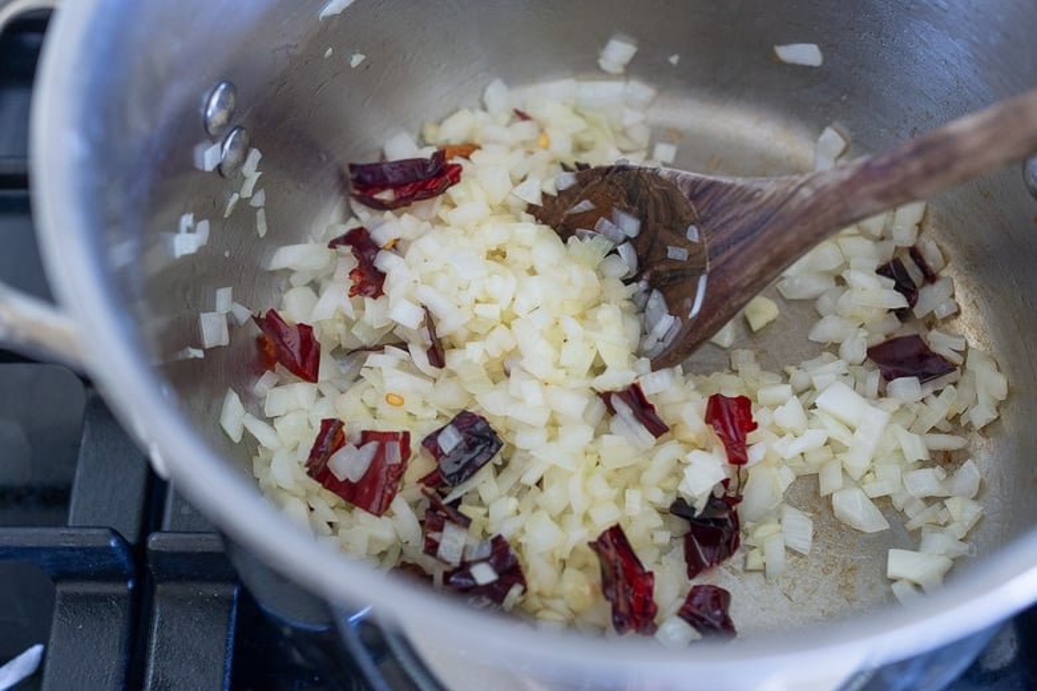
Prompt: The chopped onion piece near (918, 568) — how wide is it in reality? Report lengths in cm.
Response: 0.7 centimetres

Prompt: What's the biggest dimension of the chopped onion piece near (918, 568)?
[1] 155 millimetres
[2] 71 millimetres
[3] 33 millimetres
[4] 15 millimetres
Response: [4] 15 millimetres

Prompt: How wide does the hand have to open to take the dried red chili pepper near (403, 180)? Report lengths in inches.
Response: 0.5 inches

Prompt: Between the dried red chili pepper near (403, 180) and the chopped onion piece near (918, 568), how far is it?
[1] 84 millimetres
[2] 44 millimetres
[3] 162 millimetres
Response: [3] 162 millimetres

